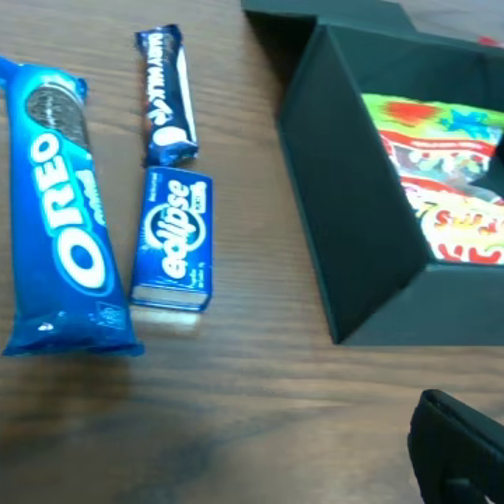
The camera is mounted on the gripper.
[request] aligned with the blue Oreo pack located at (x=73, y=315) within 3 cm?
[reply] No.
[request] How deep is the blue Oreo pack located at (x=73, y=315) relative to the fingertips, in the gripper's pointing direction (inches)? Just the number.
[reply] 3.2
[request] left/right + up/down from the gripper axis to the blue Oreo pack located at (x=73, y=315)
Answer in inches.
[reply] left 1.9, down 1.2
